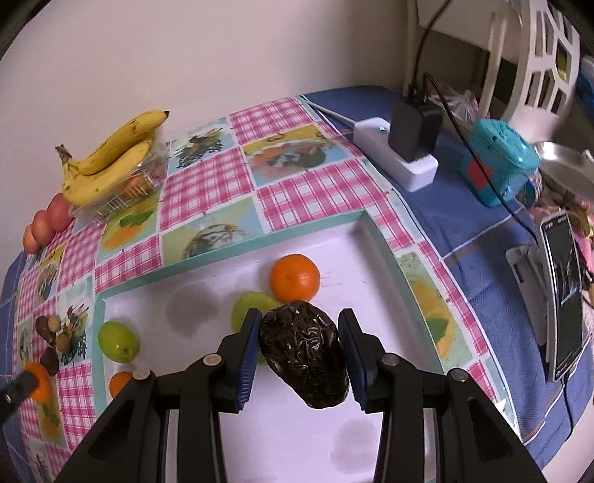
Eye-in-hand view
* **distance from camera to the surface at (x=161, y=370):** 16.7 centimetres.
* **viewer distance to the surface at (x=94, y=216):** 27.8 centimetres.
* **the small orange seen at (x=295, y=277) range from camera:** 16.8 centimetres.
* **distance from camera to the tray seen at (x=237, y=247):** 19.8 centimetres.
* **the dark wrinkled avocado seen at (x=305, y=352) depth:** 9.5 centimetres.
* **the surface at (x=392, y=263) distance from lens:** 17.2 centimetres.
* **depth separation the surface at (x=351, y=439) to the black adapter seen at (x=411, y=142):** 8.4 centimetres.
